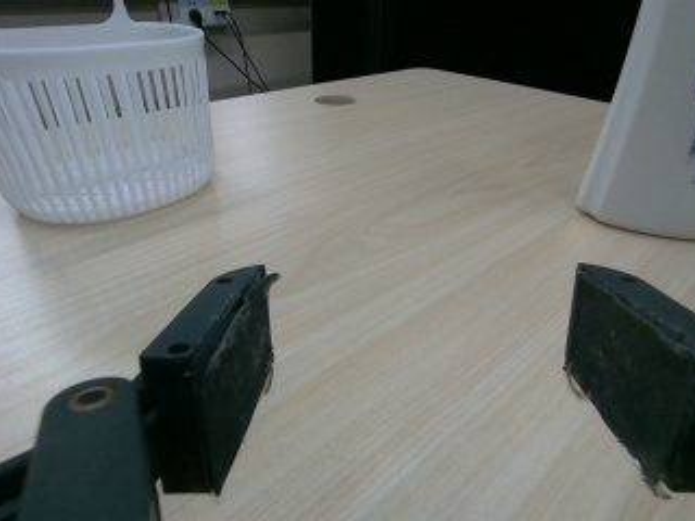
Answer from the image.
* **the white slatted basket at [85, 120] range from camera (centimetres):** 25.5
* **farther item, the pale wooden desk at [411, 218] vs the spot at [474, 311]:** pale wooden desk at [411, 218]
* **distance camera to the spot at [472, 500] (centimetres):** 13.8
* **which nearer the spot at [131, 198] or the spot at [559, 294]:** spot at [559, 294]
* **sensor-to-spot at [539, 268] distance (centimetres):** 25.1
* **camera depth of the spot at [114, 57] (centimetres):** 25.1
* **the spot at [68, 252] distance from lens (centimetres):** 26.0
